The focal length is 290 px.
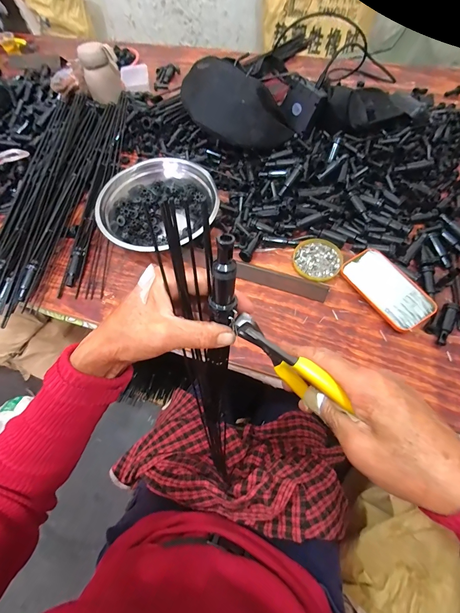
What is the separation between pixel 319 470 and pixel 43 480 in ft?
1.40

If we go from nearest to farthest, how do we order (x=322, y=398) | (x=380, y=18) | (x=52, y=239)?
(x=322, y=398)
(x=52, y=239)
(x=380, y=18)

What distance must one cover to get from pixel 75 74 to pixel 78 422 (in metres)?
0.84

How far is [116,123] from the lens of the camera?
694 mm

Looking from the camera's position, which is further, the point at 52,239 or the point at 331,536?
the point at 52,239

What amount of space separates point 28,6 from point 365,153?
2.06m

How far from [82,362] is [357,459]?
226 millimetres

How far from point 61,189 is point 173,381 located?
79.0 cm

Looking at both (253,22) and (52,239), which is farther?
(253,22)

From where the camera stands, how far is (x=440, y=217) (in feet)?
1.71

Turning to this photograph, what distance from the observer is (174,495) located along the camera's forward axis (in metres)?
0.48

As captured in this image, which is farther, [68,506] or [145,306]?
[68,506]

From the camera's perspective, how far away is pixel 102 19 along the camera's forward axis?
171.0cm

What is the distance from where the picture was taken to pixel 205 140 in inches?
25.72

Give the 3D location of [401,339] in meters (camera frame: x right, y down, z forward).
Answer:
(0.264, 0.051, 0.455)

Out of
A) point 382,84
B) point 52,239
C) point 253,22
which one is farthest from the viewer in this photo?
point 253,22

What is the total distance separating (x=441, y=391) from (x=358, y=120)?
1.697ft

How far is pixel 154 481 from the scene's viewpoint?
0.51m

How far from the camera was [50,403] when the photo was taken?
26.9cm

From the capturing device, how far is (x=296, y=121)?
0.62m

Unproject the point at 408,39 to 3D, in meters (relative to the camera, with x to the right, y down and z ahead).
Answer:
(0.762, -1.137, 1.254)

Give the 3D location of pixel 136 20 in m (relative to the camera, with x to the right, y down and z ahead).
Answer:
(-0.524, -1.602, 1.651)

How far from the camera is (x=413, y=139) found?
60.3cm
